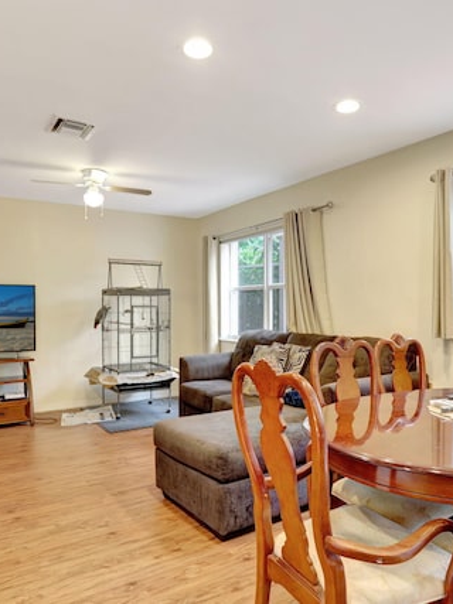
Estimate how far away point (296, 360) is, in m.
4.02
